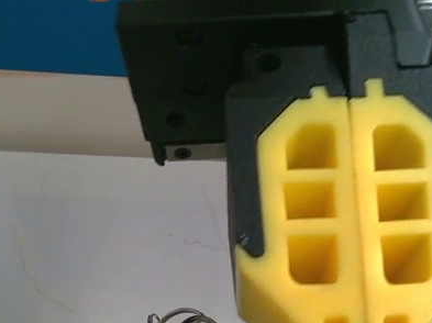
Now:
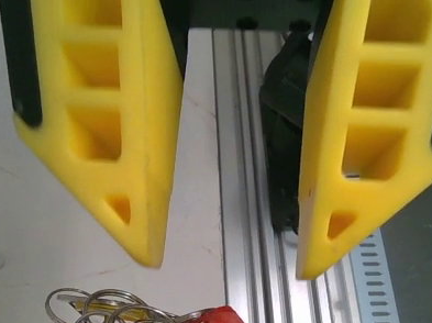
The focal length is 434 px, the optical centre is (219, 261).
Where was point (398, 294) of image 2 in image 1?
out of view
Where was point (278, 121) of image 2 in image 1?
hidden
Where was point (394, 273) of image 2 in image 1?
out of view
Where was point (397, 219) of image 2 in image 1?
out of view
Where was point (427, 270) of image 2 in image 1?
out of view
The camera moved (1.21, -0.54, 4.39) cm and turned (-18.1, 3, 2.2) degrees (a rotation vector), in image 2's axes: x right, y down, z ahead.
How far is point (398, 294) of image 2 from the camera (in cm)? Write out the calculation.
Match in image 1: out of view, so can't triangulate
Depth: about 44.6 cm
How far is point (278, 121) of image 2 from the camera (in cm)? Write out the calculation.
Match in image 1: hidden, so can't triangulate
Depth: about 44.7 cm
